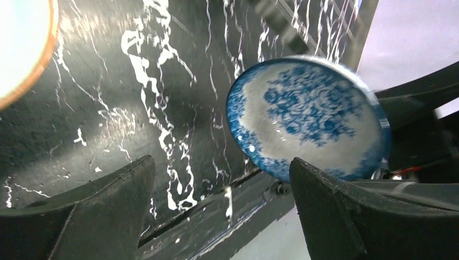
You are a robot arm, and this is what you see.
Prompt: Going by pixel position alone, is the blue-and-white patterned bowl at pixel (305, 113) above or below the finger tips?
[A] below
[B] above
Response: [B] above

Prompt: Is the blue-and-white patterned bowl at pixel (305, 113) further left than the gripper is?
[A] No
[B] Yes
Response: [A] No

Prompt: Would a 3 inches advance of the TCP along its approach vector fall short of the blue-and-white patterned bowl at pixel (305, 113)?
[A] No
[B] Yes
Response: [A] No

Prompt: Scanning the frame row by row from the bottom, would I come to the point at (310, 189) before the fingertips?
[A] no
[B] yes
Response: [B] yes

